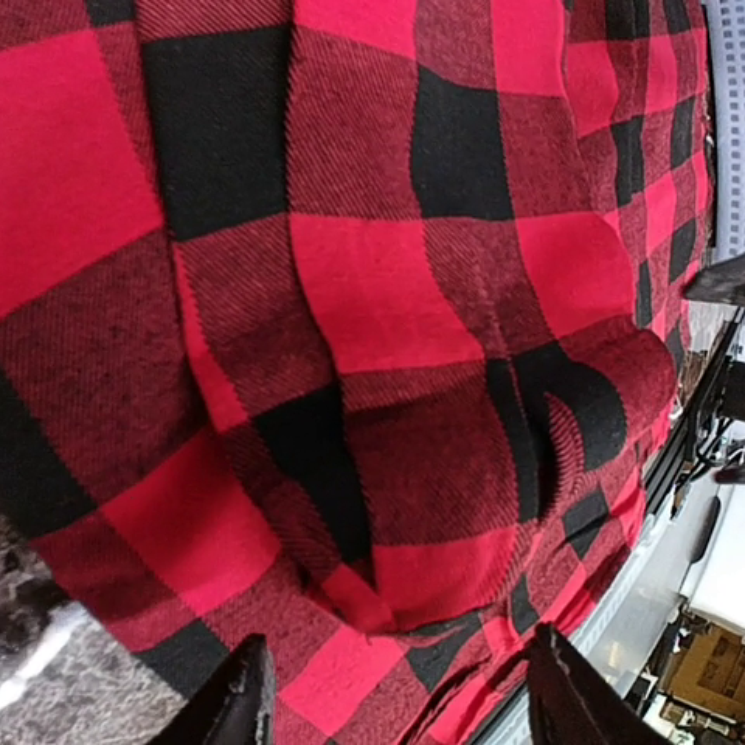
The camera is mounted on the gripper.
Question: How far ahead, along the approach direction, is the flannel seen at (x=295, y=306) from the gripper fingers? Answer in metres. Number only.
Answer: 0.042

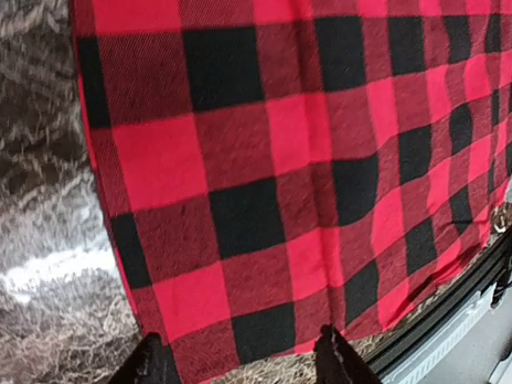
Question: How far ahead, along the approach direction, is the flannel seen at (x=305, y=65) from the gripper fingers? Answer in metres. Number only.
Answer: 0.134

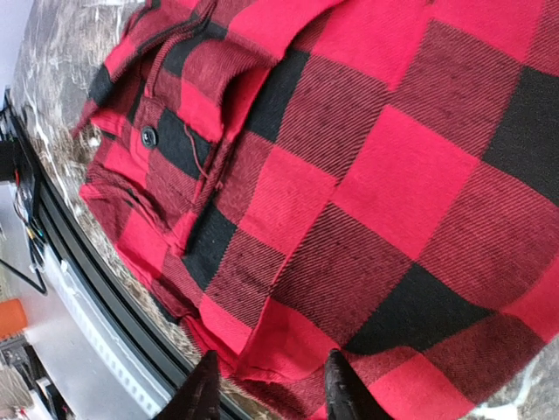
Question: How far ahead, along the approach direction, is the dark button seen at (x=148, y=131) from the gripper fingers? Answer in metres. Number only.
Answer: 0.087

